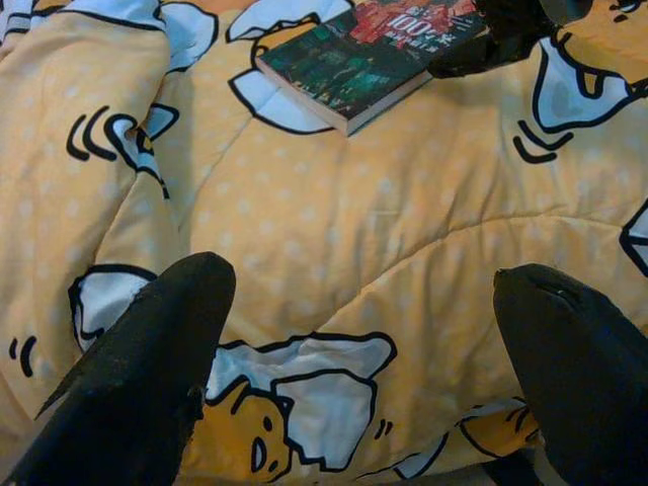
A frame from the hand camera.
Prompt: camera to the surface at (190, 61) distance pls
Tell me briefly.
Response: The range from the camera to the surface at (190, 61) is 0.415 m.

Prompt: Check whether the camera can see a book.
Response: Yes

